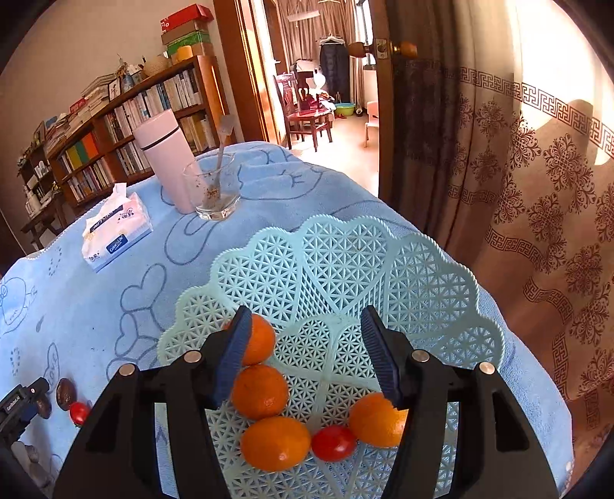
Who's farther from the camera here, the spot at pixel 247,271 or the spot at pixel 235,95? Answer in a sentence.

It's the spot at pixel 235,95.

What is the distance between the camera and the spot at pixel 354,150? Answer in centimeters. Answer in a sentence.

I'd say 240.4 cm.

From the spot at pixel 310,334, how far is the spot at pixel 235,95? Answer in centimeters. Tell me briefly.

Estimated: 134.3 cm.

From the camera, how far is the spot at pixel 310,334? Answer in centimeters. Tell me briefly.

Close to 17.5 cm.

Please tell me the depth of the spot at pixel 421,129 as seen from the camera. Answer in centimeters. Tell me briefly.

Looks like 75.9 cm.

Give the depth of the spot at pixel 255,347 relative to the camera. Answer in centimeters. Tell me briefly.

Approximately 14.5 cm.

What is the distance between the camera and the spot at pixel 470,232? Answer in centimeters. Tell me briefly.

Close to 71.5 cm.

